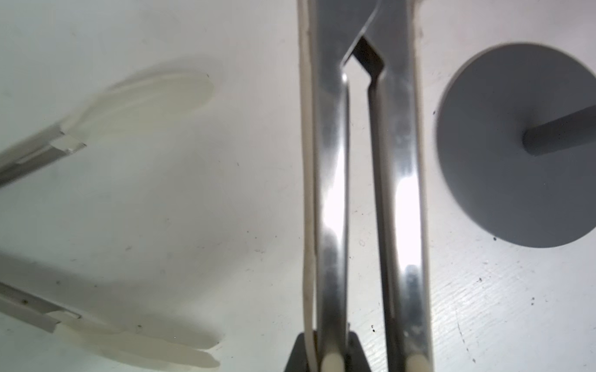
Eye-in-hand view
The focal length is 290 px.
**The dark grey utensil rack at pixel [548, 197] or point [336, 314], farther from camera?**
the dark grey utensil rack at pixel [548, 197]

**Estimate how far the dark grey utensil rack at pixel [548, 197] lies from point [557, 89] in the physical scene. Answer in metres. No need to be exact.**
0.08 metres

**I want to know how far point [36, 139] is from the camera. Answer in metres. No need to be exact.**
0.21 metres

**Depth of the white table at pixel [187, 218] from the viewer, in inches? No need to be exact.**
8 inches

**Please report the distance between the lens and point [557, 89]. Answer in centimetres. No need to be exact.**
20 centimetres

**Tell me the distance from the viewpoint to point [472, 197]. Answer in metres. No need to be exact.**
0.19 metres

